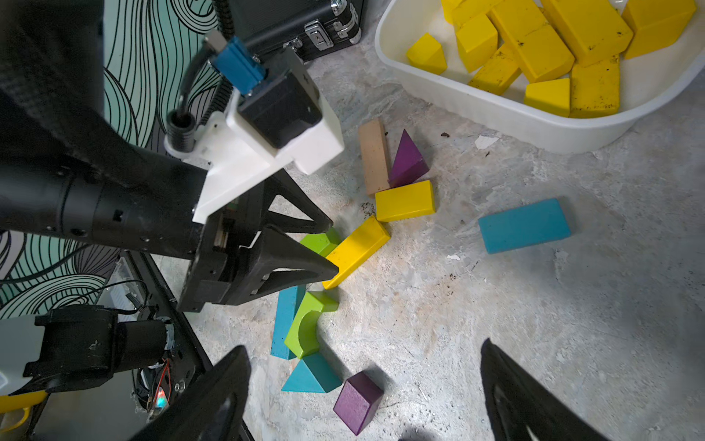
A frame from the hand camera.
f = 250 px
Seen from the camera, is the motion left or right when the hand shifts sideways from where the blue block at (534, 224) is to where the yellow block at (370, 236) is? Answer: left
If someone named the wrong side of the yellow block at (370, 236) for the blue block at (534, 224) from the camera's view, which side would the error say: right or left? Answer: left
